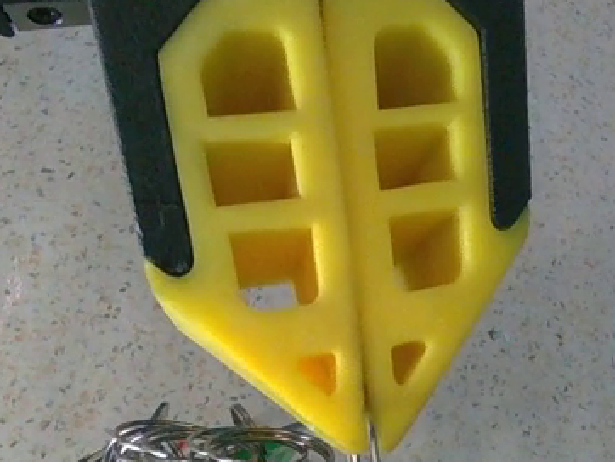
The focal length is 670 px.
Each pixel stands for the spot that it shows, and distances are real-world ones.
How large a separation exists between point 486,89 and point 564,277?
26.5cm

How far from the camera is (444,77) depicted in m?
0.087

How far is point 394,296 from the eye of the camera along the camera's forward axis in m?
0.086

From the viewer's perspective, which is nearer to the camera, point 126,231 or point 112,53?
point 112,53

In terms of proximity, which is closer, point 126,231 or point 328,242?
point 328,242

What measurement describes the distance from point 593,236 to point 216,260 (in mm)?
303

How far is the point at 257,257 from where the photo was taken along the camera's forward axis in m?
0.088

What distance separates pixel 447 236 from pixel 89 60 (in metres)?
0.294

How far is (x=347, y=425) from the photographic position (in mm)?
86

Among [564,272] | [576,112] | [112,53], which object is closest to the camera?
[112,53]

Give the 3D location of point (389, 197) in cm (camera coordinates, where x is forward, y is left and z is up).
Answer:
(8.5, -1.1, 0.4)

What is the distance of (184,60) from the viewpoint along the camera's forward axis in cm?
8.0

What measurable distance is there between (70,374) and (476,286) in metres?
0.225

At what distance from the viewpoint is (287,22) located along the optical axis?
0.265 feet

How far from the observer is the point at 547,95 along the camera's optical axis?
0.376m

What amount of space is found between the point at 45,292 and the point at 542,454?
0.226 m

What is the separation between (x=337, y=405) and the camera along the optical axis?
3.37 inches

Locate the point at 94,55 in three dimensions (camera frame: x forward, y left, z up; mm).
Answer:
(344, 105, 86)

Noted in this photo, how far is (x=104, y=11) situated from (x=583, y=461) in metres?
0.282

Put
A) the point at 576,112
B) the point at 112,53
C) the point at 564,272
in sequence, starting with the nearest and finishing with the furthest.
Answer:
the point at 112,53 → the point at 564,272 → the point at 576,112

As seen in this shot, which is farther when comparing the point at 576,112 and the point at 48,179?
the point at 576,112

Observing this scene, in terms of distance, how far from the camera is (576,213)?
1.126ft

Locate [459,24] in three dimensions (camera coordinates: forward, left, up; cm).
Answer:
(8.4, -1.9, 2.6)
